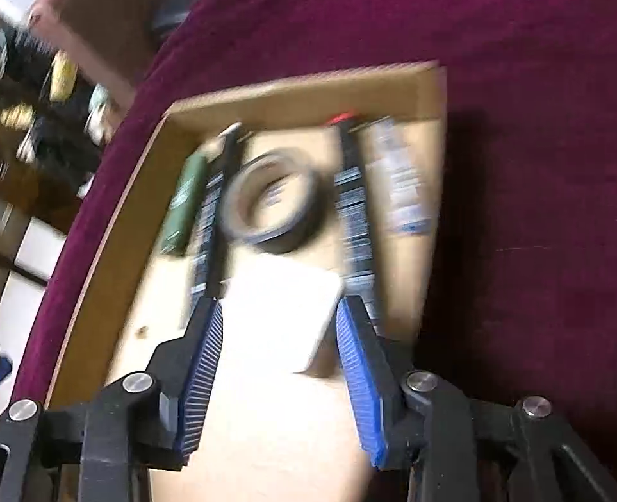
From the point at (11,330) to the white block at (282,320) it is 2544 mm.
Measured point to point, the point at (562,379) and the point at (479,441) are 83 mm apart.
From the viewpoint of this photo, the point at (24,361) is 302 mm away.
